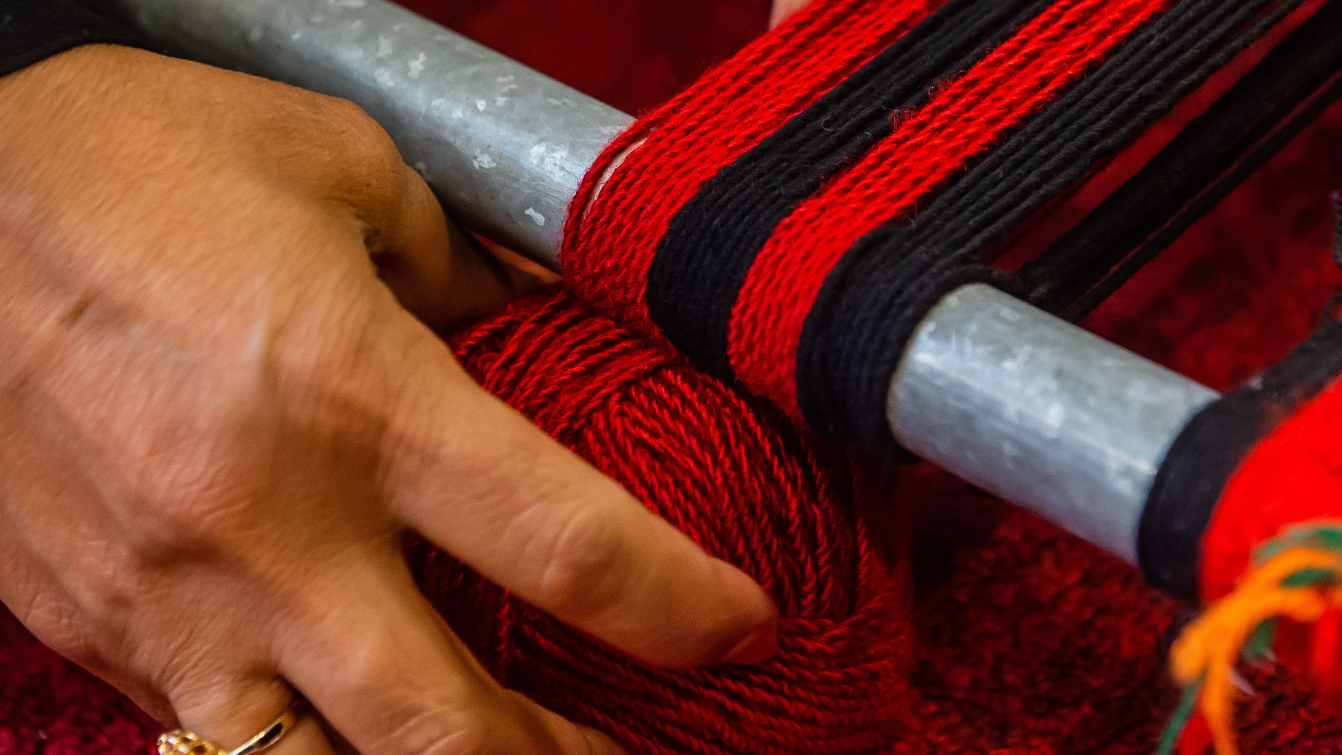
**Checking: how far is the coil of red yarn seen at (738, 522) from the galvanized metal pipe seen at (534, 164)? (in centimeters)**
Looks like 6.3 centimeters.

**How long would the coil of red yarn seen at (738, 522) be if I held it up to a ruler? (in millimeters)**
Maybe 86 millimeters.

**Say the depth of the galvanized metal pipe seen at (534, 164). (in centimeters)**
Around 35.3 centimeters.

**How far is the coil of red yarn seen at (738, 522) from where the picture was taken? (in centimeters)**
The coil of red yarn seen at (738, 522) sits about 34.0 centimeters away.

